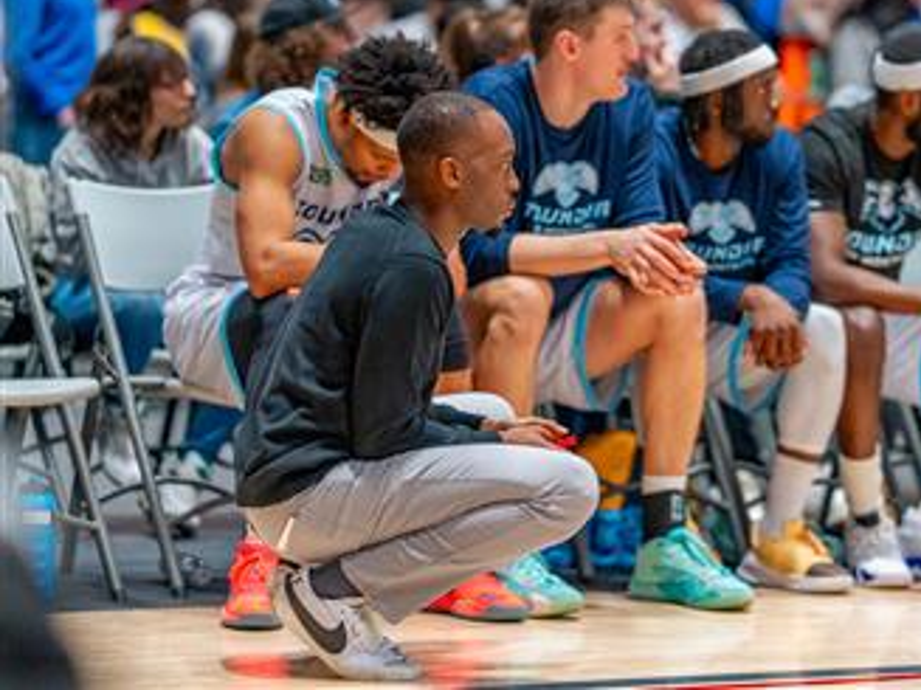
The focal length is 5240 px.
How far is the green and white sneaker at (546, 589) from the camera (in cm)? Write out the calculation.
Opposite edges: (519, 559), (569, 616)
Real span across the line of sight ≈ 16.6 cm
Span in pixels = √((569 - 519)² + (616 - 559)²) = 76 px
Distance = focal length × real span / span in pixels = 5240 × 16.6 / 76 = 1144.5 cm
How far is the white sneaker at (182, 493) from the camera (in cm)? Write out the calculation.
Opposite edges: (200, 454), (179, 536)
Real span across the line of sight ≈ 22.3 cm
Span in pixels = √((200 - 179)² + (536 - 454)²) = 85 px
Distance = focal length × real span / span in pixels = 5240 × 22.3 / 85 = 1374.7 cm
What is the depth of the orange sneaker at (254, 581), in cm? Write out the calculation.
Opposite edges: (249, 532), (249, 630)
Real span across the line of sight ≈ 20.4 cm
Span in pixels = 630 - 532 = 98 px
Distance = focal length × real span / span in pixels = 5240 × 20.4 / 98 = 1090.8 cm
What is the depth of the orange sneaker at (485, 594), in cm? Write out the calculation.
Opposite edges: (426, 608), (530, 608)
Real span across the line of sight ≈ 22.6 cm
Span in pixels = 530 - 426 = 104 px
Distance = focal length × real span / span in pixels = 5240 × 22.6 / 104 = 1138.7 cm
